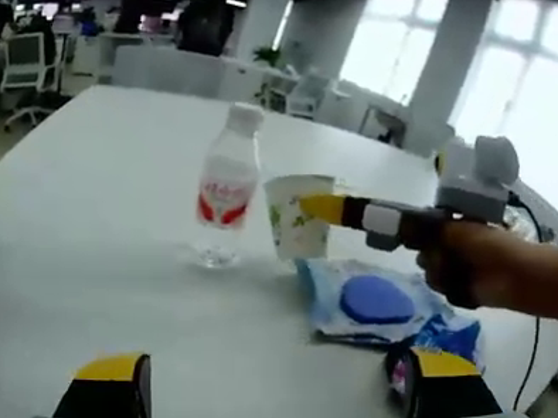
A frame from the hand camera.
I'm curious how wide the red-and-white label is.
(a) 0.024 metres
(b) 0.168 metres
(c) 0.046 metres
(d) 0.088 metres
(c) 0.046 metres
I'd like the distance from the camera to the white cap at (245, 116).
(a) 0.085 metres
(b) 0.145 metres
(c) 0.248 metres
(c) 0.248 metres
